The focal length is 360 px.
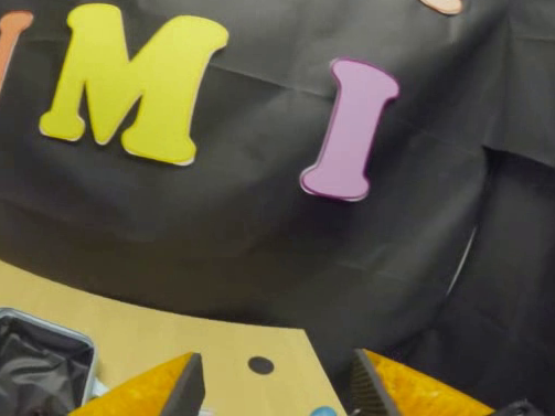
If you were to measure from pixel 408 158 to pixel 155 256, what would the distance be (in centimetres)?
62.1

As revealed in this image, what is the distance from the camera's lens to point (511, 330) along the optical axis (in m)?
0.700

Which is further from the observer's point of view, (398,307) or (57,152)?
(398,307)

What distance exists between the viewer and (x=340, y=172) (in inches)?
29.38

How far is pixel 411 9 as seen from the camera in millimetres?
685

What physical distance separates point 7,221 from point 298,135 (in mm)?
687

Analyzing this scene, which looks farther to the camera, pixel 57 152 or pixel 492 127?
pixel 492 127

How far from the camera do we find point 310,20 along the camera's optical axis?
66.4 cm

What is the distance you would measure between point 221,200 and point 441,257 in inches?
23.03

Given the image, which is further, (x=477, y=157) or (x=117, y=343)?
(x=477, y=157)

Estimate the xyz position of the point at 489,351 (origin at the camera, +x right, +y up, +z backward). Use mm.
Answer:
(539, -399, -735)

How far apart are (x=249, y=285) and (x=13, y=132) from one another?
66.5 centimetres

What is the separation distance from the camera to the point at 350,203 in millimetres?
789

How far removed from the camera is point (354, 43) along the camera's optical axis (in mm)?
687

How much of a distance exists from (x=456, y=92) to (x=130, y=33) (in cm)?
75.8

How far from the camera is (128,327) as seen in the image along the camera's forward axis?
0.689 meters

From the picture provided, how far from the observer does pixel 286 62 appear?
680 mm

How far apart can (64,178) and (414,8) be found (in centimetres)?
88.1

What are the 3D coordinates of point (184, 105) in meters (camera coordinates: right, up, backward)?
(-0.178, 0.230, -0.668)

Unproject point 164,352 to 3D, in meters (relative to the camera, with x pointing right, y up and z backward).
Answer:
(-0.224, -0.323, -0.646)

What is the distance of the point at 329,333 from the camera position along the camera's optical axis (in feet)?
2.869
